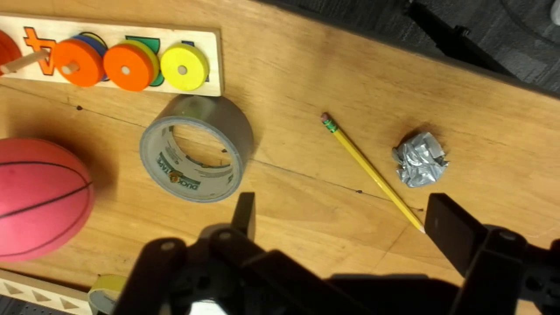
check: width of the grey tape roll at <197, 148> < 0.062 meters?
no
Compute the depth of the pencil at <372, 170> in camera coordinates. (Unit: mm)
It's roughly 306 millimeters from the lens.
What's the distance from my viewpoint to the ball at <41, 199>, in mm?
It's about 270 millimeters away.
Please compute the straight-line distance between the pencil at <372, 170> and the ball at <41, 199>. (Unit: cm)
Estimated: 29.1 centimeters.
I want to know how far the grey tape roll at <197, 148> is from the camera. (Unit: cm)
Looks like 32.5 centimeters.
